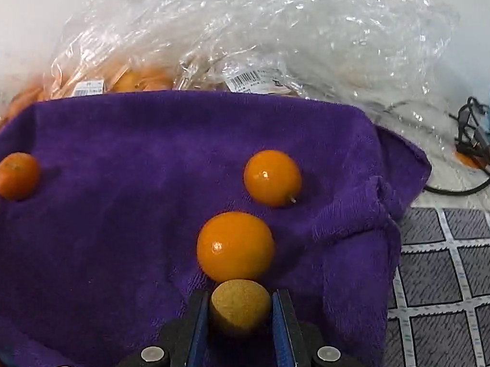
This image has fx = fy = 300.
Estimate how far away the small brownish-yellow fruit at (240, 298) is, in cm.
11.8
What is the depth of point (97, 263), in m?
0.15
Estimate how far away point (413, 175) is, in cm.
17.8
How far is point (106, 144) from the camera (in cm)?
22.8
